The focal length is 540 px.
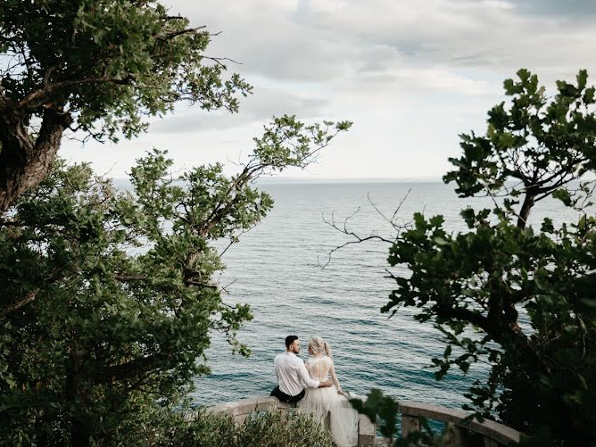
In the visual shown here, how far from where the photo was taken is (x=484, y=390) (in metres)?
3.85

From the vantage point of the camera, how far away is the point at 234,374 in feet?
106

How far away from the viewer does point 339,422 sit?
11312 mm

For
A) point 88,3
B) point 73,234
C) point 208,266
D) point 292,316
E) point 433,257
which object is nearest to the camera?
point 433,257

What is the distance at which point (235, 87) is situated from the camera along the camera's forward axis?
30.7 feet

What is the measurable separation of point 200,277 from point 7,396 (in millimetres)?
3105

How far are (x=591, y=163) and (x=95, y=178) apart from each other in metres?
12.2

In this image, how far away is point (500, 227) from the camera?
3.72 metres

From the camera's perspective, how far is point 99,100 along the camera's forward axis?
6111mm

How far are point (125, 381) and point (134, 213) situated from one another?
2207mm

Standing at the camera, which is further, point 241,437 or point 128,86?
point 241,437

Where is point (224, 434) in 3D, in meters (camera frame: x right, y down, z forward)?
(-1.17, 3.33, 8.45)

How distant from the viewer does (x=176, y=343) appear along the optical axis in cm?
631

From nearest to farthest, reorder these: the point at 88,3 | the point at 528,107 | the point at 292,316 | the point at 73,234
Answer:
the point at 528,107 → the point at 88,3 → the point at 73,234 → the point at 292,316

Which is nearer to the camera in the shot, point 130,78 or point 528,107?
point 528,107

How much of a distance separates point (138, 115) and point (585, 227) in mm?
6220

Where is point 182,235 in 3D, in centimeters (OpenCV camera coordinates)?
(-167, 17, 769)

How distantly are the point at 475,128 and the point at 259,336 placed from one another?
117ft

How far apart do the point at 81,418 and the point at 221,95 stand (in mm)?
5639

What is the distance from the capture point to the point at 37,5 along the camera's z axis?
613cm

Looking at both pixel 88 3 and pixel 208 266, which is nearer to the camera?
pixel 88 3

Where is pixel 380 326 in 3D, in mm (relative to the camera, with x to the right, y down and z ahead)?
(6246, 7891, 41591)

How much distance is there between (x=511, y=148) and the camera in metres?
4.15
